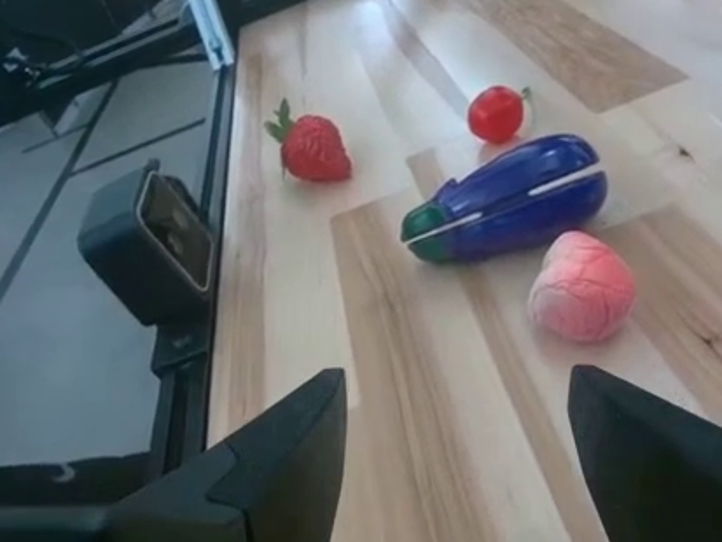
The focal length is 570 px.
fingertip advance needed to reach the strawberry near (312, 147): 18 cm
required lateral move for the strawberry near (312, 147): Left
in-hand camera vertical offset from the tool axis to the strawberry near (312, 147): Up 2 cm
